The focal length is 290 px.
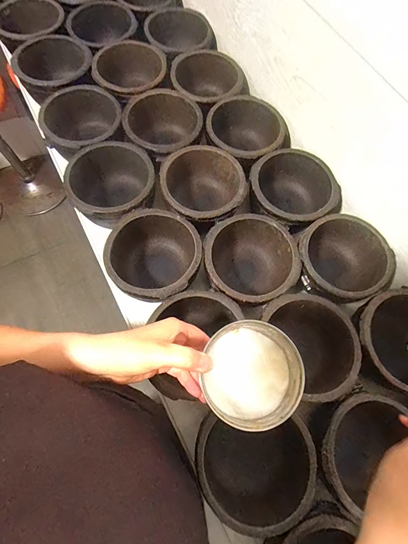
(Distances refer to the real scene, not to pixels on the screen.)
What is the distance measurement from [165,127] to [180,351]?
48.1 cm

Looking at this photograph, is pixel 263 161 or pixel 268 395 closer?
pixel 268 395

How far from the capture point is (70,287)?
143.8 centimetres

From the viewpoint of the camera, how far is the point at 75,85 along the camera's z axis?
55.0 cm

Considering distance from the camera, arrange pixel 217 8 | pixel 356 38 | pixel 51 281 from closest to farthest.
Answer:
pixel 356 38 → pixel 217 8 → pixel 51 281

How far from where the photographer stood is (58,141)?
498 millimetres

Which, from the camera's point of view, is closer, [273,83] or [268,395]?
[268,395]

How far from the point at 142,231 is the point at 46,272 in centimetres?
115.5

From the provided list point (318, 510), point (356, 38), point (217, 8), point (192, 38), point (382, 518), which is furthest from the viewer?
point (192, 38)

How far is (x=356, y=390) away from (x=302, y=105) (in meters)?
0.466

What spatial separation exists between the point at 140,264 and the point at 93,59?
0.397 m

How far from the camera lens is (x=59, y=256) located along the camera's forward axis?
1452 mm

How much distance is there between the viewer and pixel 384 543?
25.5 cm

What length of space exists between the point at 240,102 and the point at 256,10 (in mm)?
137

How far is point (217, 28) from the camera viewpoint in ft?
1.990

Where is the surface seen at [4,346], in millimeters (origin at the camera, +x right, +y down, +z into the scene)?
(-212, 79, 306)

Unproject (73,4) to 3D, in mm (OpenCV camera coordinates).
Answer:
(-275, -565, 609)

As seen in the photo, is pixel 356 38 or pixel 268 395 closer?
pixel 268 395

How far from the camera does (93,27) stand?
63.5 cm

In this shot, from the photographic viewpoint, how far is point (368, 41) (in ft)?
1.283

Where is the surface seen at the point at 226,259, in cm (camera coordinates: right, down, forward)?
(4.0, -2.2, 52.0)

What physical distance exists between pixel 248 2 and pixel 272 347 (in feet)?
1.904

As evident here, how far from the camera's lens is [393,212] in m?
0.511
